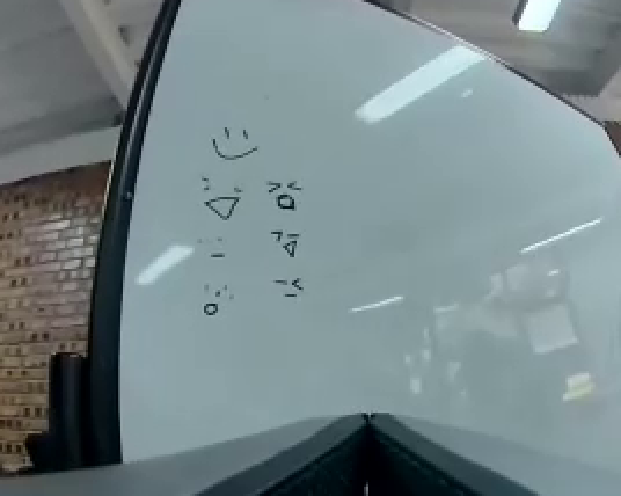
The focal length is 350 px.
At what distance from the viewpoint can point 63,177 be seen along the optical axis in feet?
5.72

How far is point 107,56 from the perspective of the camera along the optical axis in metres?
1.43

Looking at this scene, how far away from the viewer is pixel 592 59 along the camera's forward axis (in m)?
1.57

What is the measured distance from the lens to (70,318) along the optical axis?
1.44m

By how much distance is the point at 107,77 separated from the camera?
152.5cm

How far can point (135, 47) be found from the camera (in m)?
1.57

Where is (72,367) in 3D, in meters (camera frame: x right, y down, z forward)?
(-0.139, 0.067, 0.184)

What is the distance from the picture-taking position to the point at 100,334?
20.1cm

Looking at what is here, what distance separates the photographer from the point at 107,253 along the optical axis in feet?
0.73

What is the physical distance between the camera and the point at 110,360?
19.8 cm
